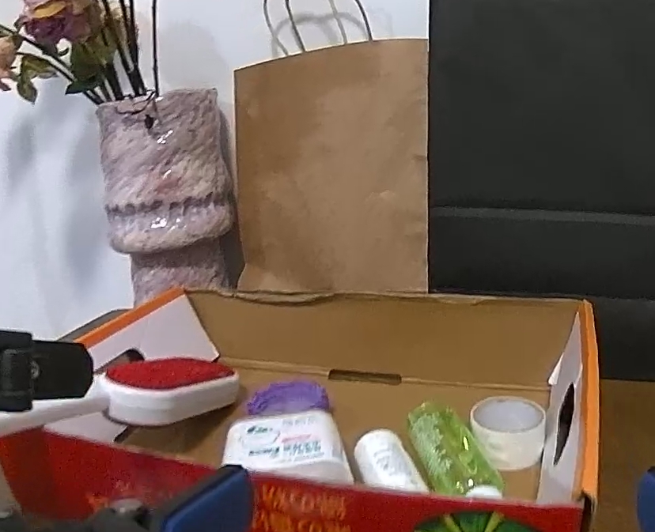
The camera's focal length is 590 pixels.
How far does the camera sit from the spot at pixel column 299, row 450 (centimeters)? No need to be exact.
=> approx. 28 cm
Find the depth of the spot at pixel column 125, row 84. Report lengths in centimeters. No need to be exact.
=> approx. 57 cm
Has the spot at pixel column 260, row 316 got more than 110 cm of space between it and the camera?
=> no
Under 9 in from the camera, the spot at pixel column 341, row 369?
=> no
